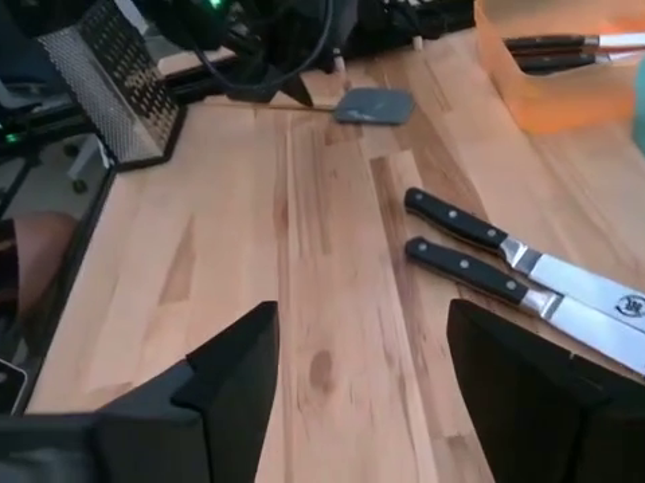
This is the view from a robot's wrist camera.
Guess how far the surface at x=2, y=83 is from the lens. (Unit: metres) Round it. 1.76 m from the camera.
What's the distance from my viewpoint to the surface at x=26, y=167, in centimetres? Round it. Around 258 cm.
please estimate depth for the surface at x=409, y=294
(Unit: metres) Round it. Approximately 0.34 m.
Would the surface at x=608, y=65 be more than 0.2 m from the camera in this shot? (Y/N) Y
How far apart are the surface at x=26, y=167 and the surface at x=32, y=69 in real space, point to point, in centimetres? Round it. The distance is about 85 cm.
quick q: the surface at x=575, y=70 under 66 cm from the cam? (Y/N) Y
